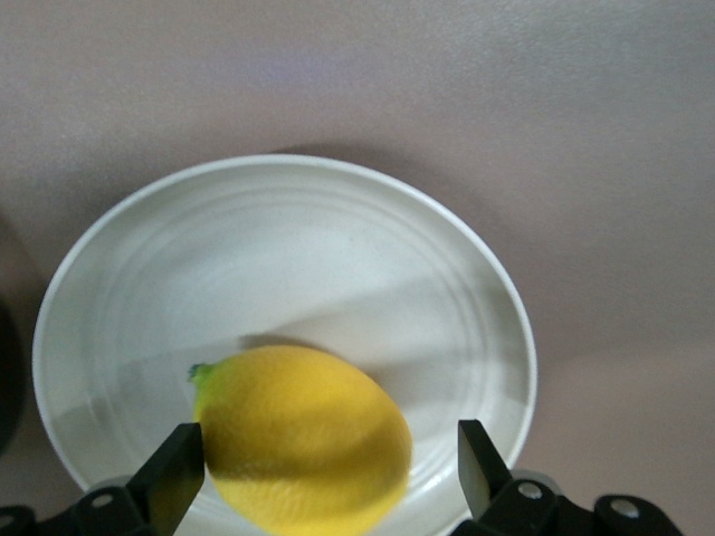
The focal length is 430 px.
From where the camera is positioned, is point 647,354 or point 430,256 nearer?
point 430,256

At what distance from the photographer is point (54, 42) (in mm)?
158

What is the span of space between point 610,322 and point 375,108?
145mm

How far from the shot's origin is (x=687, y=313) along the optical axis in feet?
0.656

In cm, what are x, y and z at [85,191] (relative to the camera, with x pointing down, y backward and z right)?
(-3.2, -17.6, -11.3)

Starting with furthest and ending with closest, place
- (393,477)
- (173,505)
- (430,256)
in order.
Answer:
(430,256) > (393,477) > (173,505)

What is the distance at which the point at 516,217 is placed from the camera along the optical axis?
18.3cm

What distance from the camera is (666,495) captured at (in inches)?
9.33

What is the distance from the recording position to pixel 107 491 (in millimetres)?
105

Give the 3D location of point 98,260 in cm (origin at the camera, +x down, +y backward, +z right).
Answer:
(-0.4, -16.8, -10.2)

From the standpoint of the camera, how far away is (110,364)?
0.186 meters

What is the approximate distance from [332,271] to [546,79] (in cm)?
11.3

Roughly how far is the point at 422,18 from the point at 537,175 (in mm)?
76

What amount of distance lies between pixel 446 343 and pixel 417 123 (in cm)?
9.4

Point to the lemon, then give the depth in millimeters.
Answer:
(302, 436), 143 millimeters

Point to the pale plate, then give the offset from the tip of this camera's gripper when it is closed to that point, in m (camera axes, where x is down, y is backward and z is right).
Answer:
(334,235), offset (-0.074, -0.011, 0.000)

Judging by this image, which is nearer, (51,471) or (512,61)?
(512,61)

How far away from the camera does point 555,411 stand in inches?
8.55

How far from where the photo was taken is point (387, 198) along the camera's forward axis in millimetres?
162
